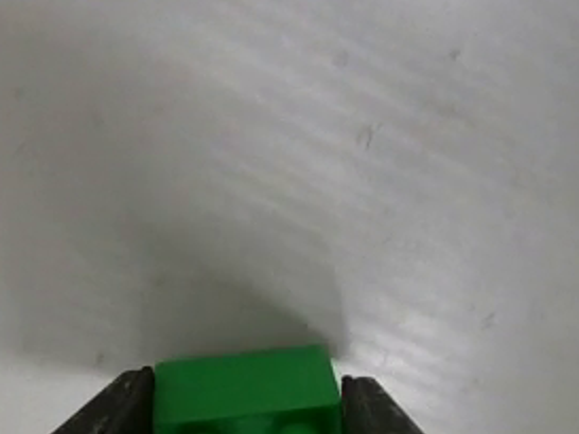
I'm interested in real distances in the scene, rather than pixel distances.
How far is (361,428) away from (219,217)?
46 mm

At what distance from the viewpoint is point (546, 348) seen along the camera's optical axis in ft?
0.525

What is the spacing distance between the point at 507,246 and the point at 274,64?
0.177ft

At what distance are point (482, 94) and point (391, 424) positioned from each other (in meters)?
0.058

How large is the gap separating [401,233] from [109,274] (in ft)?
0.170

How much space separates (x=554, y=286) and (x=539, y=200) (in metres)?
0.018

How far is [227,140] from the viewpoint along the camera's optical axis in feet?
0.451

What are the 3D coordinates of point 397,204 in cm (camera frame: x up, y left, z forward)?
(0.2, -1.9, 14.5)

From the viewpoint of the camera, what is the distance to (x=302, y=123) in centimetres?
13.8

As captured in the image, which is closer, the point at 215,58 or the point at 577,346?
the point at 215,58

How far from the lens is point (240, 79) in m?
0.134

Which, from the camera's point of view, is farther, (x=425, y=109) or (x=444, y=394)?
(x=444, y=394)

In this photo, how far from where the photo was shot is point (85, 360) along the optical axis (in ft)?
0.491

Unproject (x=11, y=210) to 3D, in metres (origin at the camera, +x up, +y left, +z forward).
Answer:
(0.001, 0.046, 0.137)

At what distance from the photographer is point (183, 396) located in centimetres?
14.1

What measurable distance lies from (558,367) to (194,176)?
81 mm

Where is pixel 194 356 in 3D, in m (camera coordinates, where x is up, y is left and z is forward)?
(-0.026, 0.018, 0.152)

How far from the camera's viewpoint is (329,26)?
0.435 feet

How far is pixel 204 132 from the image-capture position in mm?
136

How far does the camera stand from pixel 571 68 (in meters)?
0.140
